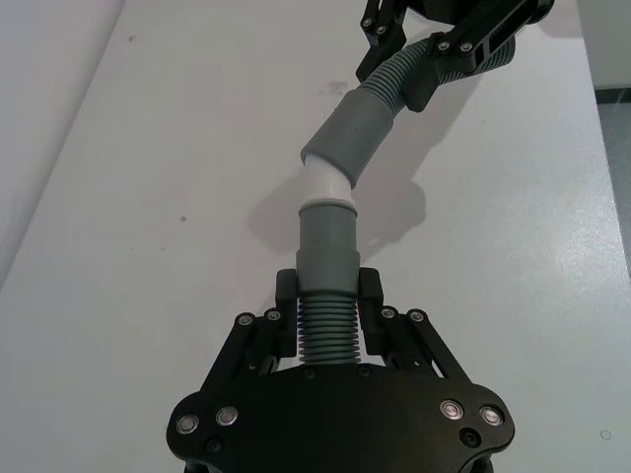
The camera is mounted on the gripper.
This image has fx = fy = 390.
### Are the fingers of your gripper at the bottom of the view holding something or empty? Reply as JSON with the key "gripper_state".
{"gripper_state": "holding something"}

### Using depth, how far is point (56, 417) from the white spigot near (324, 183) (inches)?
8 inches

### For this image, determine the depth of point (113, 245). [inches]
11 inches

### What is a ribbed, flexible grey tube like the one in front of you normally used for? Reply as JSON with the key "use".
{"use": "carrying air or liquid, or protecting cables, along a bendable path"}

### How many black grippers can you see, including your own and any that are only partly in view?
Two grippers

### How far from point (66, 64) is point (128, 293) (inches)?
12 inches

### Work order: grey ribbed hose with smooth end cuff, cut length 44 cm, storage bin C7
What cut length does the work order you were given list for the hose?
44 cm

